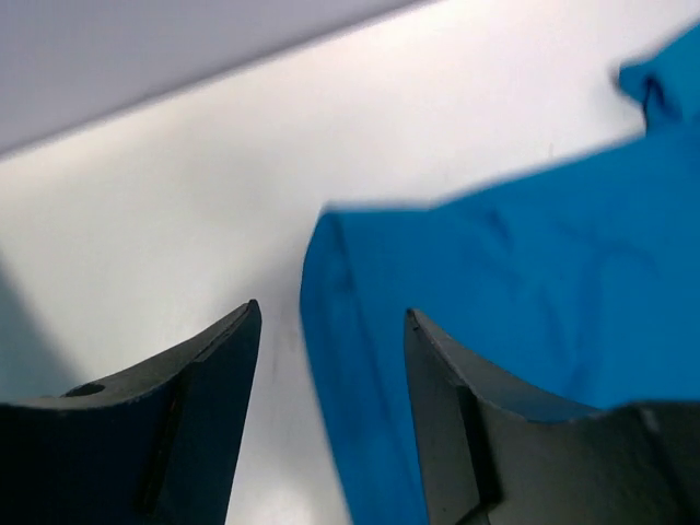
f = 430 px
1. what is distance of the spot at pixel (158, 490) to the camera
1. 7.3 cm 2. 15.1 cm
1. 7.3 cm
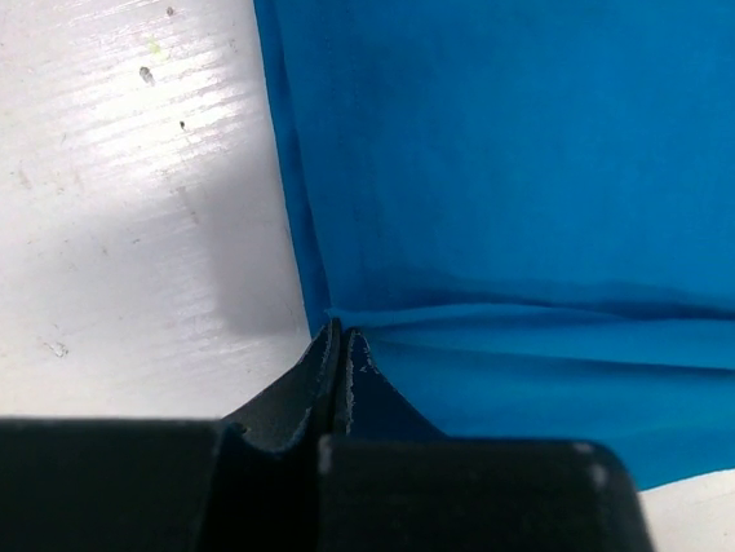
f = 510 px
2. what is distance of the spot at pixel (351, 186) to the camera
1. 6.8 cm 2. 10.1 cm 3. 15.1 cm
3. 15.1 cm
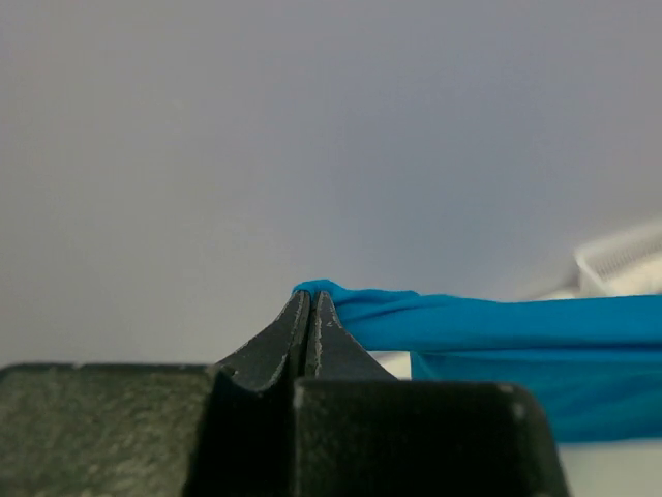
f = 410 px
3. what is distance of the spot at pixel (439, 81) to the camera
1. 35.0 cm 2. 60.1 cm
1. 35.0 cm
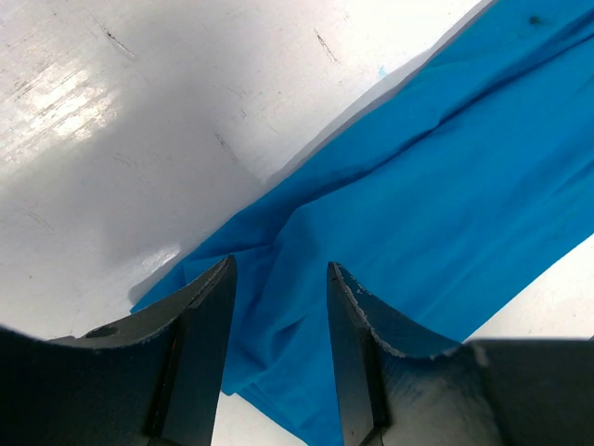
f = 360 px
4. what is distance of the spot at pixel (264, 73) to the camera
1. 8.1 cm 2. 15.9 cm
2. 15.9 cm
